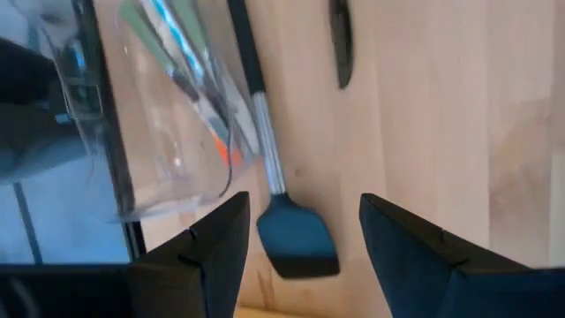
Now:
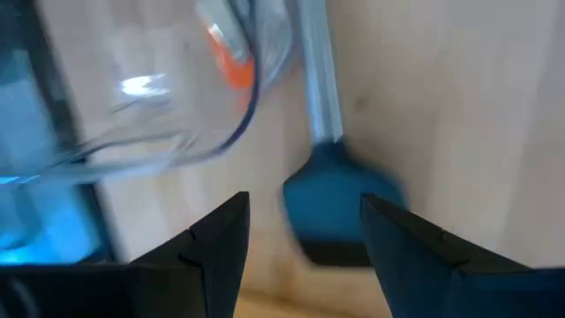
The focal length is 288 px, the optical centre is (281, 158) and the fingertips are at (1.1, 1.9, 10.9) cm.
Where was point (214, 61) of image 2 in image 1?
[216, 152]
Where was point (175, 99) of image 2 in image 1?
[194, 174]
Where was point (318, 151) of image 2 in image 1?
[275, 199]
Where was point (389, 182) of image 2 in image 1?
[321, 220]
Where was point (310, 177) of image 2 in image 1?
[271, 215]
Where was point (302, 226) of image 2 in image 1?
[272, 250]
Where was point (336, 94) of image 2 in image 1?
[280, 166]
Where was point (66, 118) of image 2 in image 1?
[126, 188]
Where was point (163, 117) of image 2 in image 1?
[187, 184]
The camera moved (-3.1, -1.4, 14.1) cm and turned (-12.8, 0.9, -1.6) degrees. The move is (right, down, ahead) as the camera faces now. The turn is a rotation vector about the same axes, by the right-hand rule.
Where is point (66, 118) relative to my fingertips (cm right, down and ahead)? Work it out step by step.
In image 1: (126, 188)
Lens distortion: small
With the camera's turn undone = (126, 188) rotated by (12.8, -0.9, 1.6) degrees = (120, 119)
Disparity in x = 120 - 66 = 54 px
Pixels from centre = 120 - 281 = -161 px
Depth = (focal length * move right - pixels from centre * move ahead) / disparity = (288 * (-3.1) - (-161) * 14.1) / 54 = (-892.8 - (-2270.1)) / 54 = 1377.3 / 54 = 25.5 cm
Right of the camera ~ -19.2 cm
Down from the camera ~ -3.6 cm
Offset = (right, down, depth) - fingertips = (-19.2, -3.6, 25.5) - (1.1, 1.9, 10.9) = (-20.3, -5.5, 14.6) cm
If I closed now, would that point be between the fingertips? no
